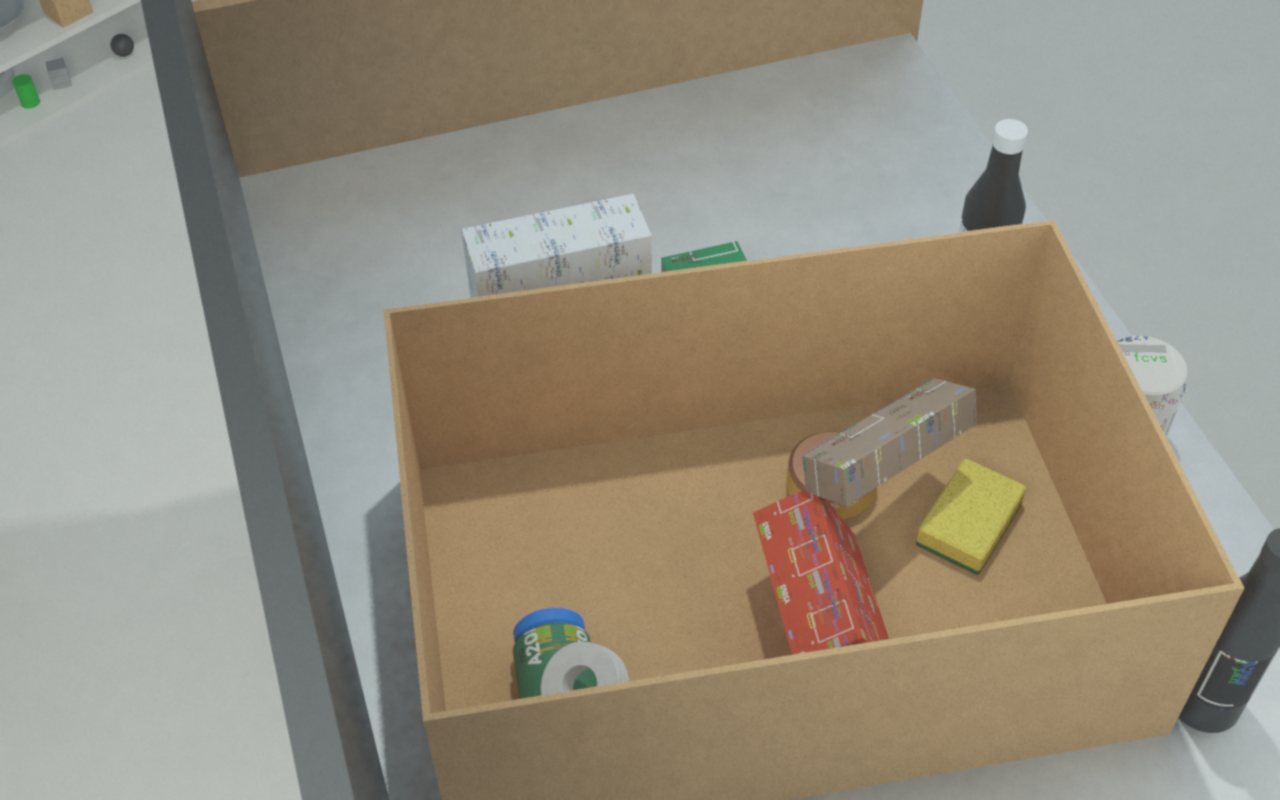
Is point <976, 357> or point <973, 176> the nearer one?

It's point <976, 357>.

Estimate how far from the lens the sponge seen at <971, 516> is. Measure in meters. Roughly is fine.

Estimated at 1.4 m.

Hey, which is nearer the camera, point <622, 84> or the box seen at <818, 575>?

the box seen at <818, 575>

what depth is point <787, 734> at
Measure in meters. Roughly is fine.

Somewhere near 1.2 m.

